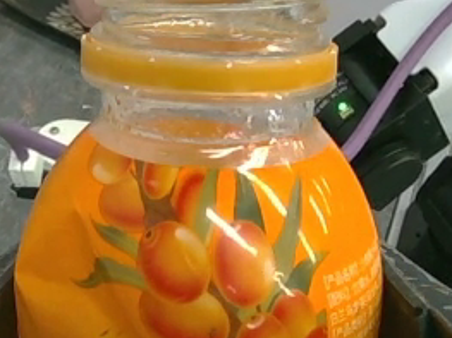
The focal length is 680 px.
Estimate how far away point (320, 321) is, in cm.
10.0
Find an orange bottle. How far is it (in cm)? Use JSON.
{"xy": [201, 271], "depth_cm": 9.2}
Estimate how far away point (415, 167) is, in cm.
34.7
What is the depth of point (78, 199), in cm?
10.2
